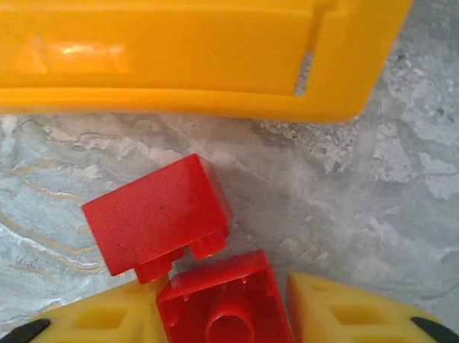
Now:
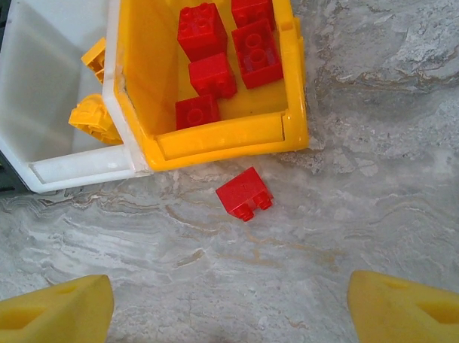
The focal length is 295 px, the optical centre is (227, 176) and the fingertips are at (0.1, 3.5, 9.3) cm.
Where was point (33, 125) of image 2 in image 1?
out of view
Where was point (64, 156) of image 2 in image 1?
out of view
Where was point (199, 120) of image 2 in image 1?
out of view
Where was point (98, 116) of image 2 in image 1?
out of view
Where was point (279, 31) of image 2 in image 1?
out of view
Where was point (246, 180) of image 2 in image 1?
[172, 194]
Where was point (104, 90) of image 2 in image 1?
out of view
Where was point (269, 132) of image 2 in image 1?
[264, 62]
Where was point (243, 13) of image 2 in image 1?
out of view
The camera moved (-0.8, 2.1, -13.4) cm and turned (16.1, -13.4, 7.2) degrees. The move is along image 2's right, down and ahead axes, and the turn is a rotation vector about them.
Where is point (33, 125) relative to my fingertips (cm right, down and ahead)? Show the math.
In image 1: out of view, so can't triangulate
Estimated depth ~ 26.0 cm
Right of the camera ~ -17.3 cm
Down from the camera ~ -4.5 cm
Offset = (right, down, depth) - fingertips = (-17.3, -4.5, 26.0) - (0.1, 3.5, 9.3) = (-17.4, -8.0, 16.7) cm
Between the fingers? no
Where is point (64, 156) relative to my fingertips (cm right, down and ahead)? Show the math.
In image 1: out of view, so can't triangulate
Estimated depth ~ 24.0 cm
Right of the camera = (x - centre x) * depth / focal length = (64 - 227) * 24.0 / 295 = -13.3 cm
Down from the camera = (y - centre y) * depth / focal length = (156 - 176) * 24.0 / 295 = -1.6 cm
Offset = (right, down, depth) - fingertips = (-13.3, -1.6, 24.0) - (0.1, 3.5, 9.3) = (-13.4, -5.1, 14.7) cm
Between the fingers? no
